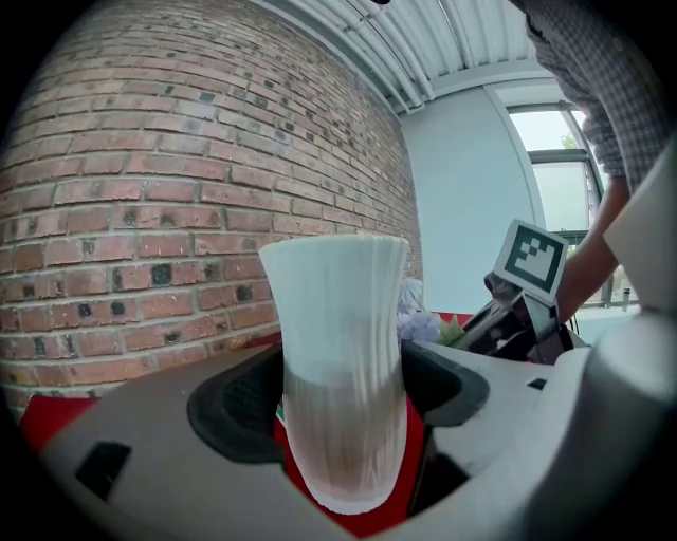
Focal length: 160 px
1. Estimate how far from the lens the vase seen at 339,369 is. No need to be exact.
About 0.06 metres.
2. Please tell me the depth of point 311,156 as seen from the camera. No need to be exact.
About 0.49 metres.
3. How much is the distance from the vase seen at 339,369 to point 424,244? No need to be exact.
About 1.62 metres.
4. How big is the depth gap between point 424,244 and point 285,297? No need to be exact.
About 1.38 metres.
5. I'd like the distance from the camera to point 471,280. No need to be exact.
About 1.20 metres.
6. From where the camera is, is point 455,302 the more distant one compared to point 249,258? Yes or no?
Yes.
7. depth from camera for point 343,395
No need to be exact.
About 0.06 metres.
8. What distance is there between point 455,302 and point 471,280? No need to be exact.
About 0.25 metres.
